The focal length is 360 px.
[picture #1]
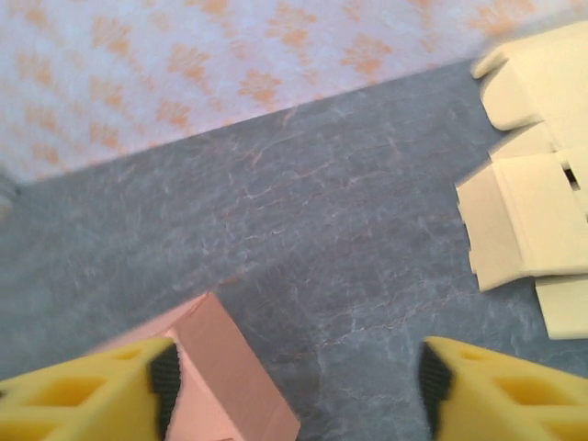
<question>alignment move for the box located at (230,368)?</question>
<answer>left: 0.038 m and down: 0.090 m</answer>
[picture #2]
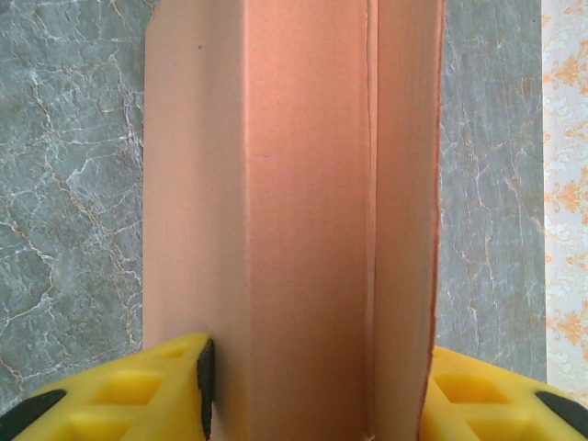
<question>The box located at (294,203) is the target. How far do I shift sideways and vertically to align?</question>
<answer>left: 0.001 m and up: 0.042 m</answer>
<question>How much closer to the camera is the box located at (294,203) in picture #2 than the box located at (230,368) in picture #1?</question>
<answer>0.123 m</answer>
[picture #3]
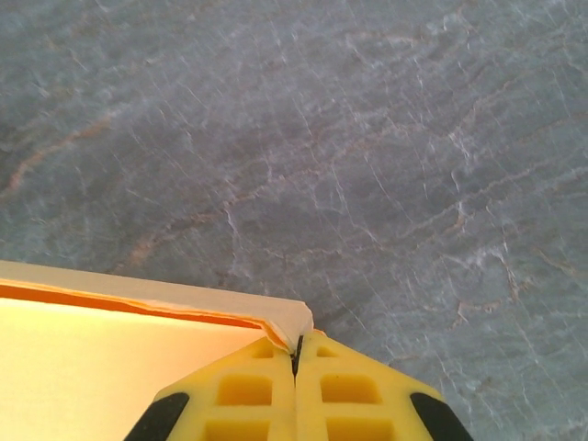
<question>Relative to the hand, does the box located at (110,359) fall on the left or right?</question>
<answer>left</answer>
